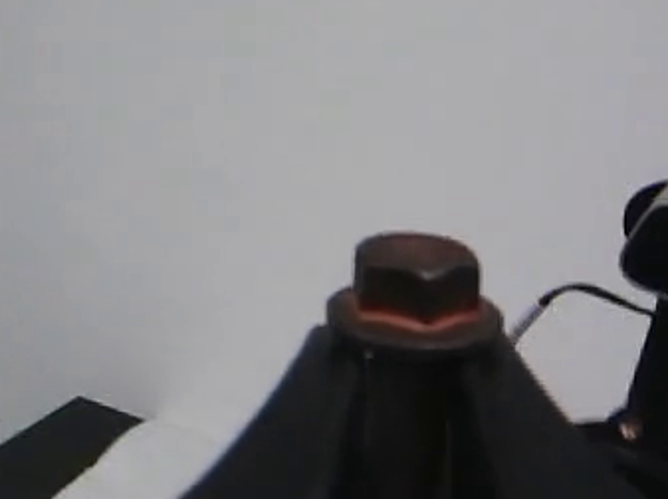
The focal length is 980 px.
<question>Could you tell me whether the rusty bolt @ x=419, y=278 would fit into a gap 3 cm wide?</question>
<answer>Yep.</answer>
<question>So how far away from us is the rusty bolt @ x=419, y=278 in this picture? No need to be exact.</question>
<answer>~11 cm.</answer>
